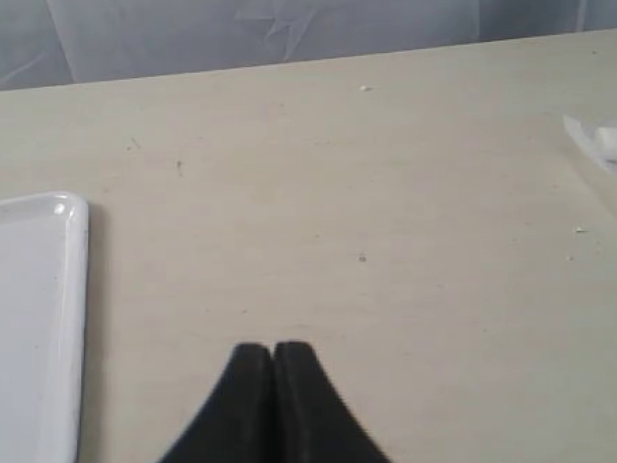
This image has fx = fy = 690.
**How far from pixel x=67, y=383 is pixel x=530, y=93 (cm)?**
43.9 centimetres

**From this vantage point, how far off is pixel x=116, y=381 (cm)?**
35.6 centimetres

**what depth is pixel x=143, y=192 at
Answer in cm.**
50.5 centimetres

**Estimate the extra distance from the camera to pixel x=7, y=162 compared with pixel x=67, y=383. Answer in cm.**
20.5 centimetres

**Need the camera-distance difference: pixel x=530, y=93 minus pixel x=218, y=339. Answer in cm.**
21.6 centimetres

**What is the depth value of pixel x=210, y=83 (cm)?**
66.5 centimetres

